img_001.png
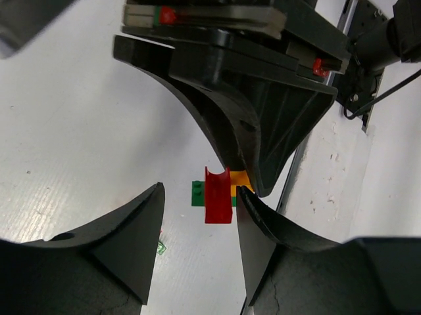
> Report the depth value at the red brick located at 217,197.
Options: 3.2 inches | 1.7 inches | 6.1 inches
6.1 inches
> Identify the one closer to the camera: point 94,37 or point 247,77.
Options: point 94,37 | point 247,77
point 247,77
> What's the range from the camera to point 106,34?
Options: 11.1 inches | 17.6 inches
11.1 inches
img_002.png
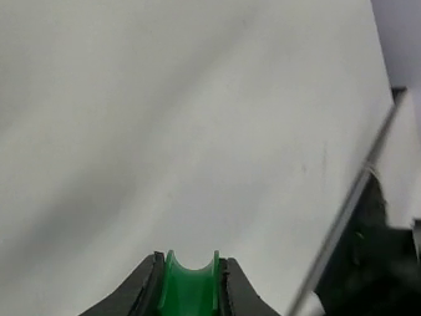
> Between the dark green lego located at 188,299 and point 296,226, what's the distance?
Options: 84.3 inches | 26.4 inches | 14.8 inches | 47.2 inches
14.8 inches
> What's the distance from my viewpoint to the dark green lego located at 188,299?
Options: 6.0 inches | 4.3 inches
4.3 inches
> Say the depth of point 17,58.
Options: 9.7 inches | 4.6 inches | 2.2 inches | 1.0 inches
9.7 inches
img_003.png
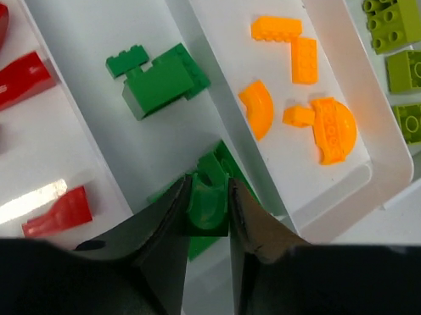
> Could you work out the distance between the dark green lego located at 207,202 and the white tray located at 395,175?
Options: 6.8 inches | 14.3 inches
6.8 inches
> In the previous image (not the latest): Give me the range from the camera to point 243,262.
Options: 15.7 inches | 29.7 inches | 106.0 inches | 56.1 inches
15.7 inches
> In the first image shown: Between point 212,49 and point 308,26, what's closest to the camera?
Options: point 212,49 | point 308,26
point 212,49
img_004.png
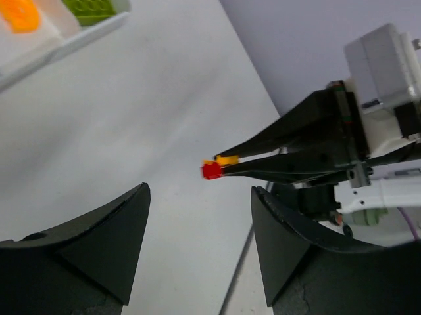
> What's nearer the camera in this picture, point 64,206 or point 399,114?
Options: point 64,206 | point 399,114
point 399,114
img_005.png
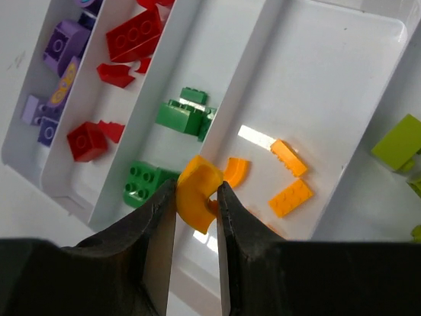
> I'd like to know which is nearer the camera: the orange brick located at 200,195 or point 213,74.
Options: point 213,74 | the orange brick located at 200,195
the orange brick located at 200,195
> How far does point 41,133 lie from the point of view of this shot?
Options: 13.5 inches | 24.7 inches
13.5 inches
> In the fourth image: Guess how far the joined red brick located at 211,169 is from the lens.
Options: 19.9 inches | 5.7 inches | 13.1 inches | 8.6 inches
8.6 inches
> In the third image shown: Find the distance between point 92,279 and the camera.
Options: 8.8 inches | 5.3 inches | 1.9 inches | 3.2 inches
1.9 inches
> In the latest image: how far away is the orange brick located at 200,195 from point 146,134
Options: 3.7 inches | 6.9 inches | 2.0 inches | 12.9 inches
6.9 inches
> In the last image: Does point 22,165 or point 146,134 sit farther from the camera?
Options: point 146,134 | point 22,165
point 22,165
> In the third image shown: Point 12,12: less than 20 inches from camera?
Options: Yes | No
Yes
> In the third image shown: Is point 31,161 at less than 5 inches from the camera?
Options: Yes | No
No
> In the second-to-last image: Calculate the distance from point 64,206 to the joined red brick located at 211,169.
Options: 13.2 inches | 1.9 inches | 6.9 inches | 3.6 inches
6.9 inches
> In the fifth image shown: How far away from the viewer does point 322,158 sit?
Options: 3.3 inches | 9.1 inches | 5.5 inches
9.1 inches
